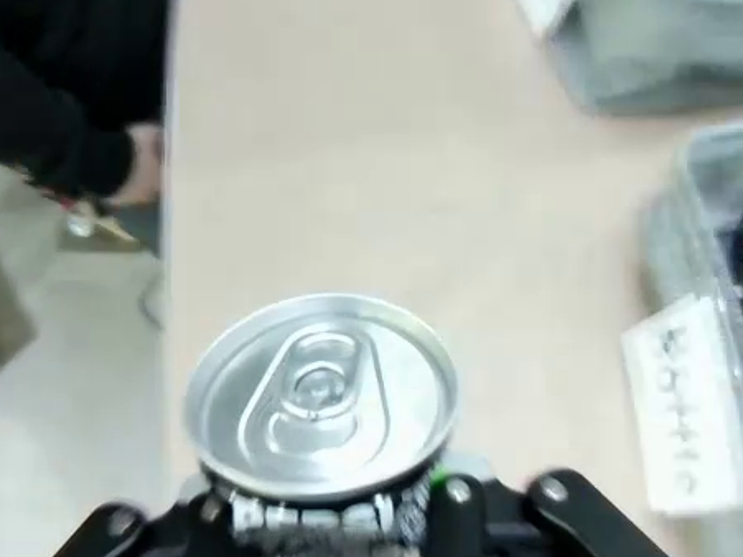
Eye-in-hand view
Q1. What would you say the width of the can near (322, 412) is, in millimetres? Tell me briefly.
A1. About 50 mm.

Q2. Tell me the distance from the viewpoint to the can near (322, 412). Measure in millimetres. Tell me briefly.
A2. Maybe 107 mm.

